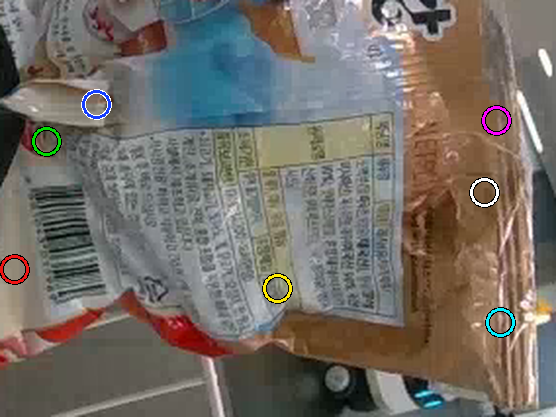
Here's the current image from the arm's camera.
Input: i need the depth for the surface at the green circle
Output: about 18.9 centimeters
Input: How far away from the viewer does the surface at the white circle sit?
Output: about 18.1 centimeters
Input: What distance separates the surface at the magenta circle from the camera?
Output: about 17.6 centimeters
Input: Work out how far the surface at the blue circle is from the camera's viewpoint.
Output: about 17.9 centimeters
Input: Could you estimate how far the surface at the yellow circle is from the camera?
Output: about 19.7 centimeters
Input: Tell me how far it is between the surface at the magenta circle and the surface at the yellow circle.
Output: about 6.8 centimeters
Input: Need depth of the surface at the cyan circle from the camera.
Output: about 18.6 centimeters
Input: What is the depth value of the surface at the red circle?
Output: about 20.2 centimeters
